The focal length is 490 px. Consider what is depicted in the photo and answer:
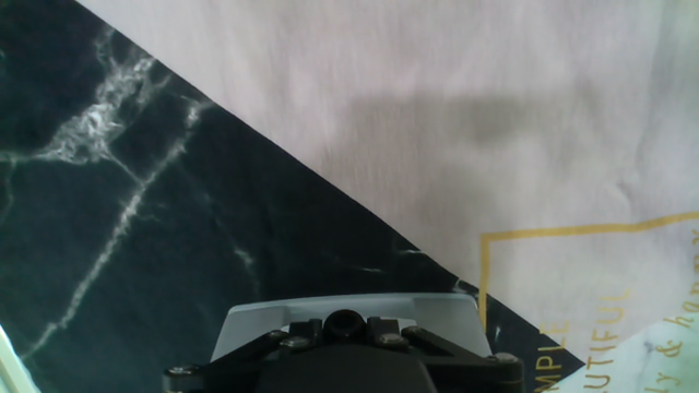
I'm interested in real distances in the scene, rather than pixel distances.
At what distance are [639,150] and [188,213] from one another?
0.265 meters

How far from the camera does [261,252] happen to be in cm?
31.3

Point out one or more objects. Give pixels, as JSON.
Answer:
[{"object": "white drawer", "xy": [262, 321]}, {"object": "handle", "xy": [344, 325]}]

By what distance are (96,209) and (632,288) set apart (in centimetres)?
34.3

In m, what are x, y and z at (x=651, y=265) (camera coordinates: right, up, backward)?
(0.191, -0.047, -0.317)

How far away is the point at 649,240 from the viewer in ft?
1.011

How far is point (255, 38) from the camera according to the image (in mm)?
252

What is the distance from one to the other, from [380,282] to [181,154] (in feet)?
0.482

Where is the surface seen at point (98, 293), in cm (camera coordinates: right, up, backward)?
(-16.7, -6.7, -32.8)

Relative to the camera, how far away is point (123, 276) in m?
0.322

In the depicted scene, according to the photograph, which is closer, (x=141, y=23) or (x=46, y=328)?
(x=141, y=23)

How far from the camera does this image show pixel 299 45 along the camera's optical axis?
0.254m

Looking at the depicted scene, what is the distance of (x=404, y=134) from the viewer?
0.277 m

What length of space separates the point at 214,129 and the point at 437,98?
0.124 meters

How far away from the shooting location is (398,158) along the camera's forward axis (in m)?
0.283

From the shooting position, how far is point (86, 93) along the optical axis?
0.265 m

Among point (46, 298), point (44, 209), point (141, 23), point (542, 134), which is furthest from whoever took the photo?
point (46, 298)

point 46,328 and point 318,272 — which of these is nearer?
point 318,272
